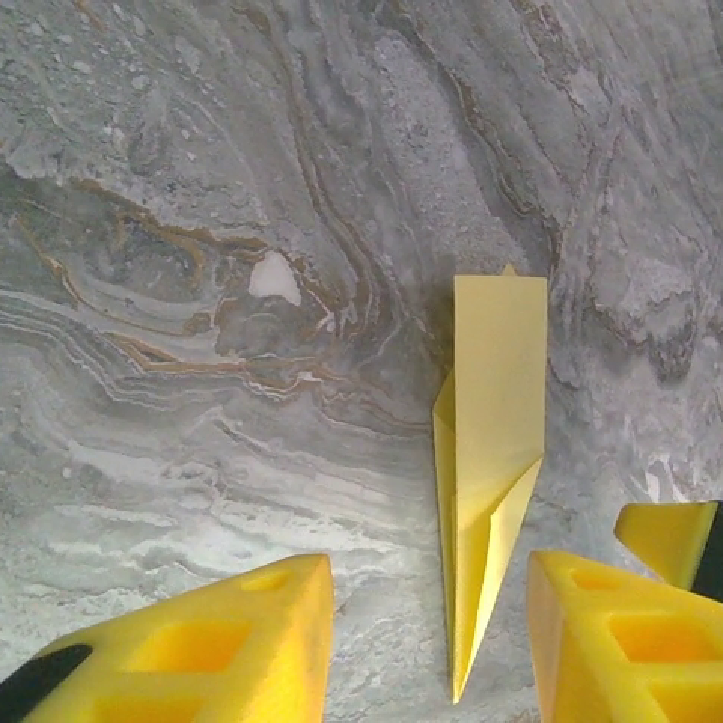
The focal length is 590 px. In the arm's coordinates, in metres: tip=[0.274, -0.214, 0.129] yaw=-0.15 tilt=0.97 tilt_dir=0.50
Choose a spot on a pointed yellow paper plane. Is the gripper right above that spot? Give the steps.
Pointed yellow paper plane: pixel (490, 407)
Where the gripper would land: (123, 507)
Offset right in the picture ~ 0.156 m
Offset up in the picture ~ 0.029 m
Picture right, in the arm's axes = (cos(yaw), sin(yaw)) = (cos(-0.15), sin(-0.15)) = (0.989, -0.149)
Picture up, in the arm's axes = (-sin(yaw), cos(yaw)) = (0.149, 0.989)
Move = offset right * picture right + offset up * picture up = 0.156 * (0.989, -0.149) + 0.029 * (0.149, 0.989) = (0.159, 0.005) m
Target = tip + move = (0.274, -0.214) + (0.159, 0.005) = (0.433, -0.209) m
Length of the move = sqrt(0.159**2 + 0.005**2) = 0.159 m
Lined up (within 0.02 m)? 0.159 >= 0.02, so no
